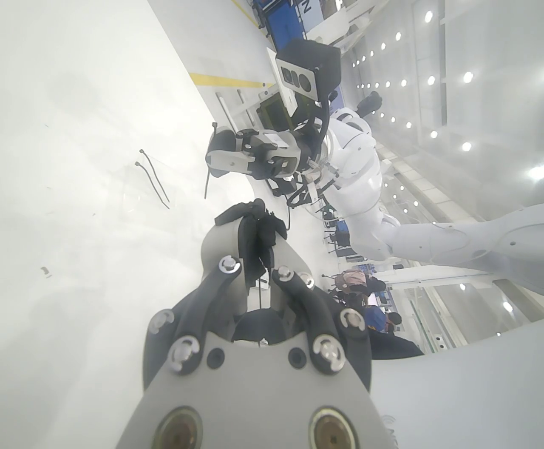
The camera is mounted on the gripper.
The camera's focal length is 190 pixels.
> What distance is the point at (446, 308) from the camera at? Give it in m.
I'd estimate 4.34 m.
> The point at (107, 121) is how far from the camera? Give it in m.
0.29 m or so.
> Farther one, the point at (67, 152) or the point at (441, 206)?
The point at (441, 206) is the more distant one.
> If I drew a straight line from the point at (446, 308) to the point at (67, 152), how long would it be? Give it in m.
6.41 m
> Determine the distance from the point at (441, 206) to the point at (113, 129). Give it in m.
My estimate is 6.09 m.
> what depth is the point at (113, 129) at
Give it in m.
Looks like 0.29 m.
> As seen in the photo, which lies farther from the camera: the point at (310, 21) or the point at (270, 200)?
My answer is the point at (310, 21).
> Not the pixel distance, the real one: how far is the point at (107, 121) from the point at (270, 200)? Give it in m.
Roughly 2.38 m.
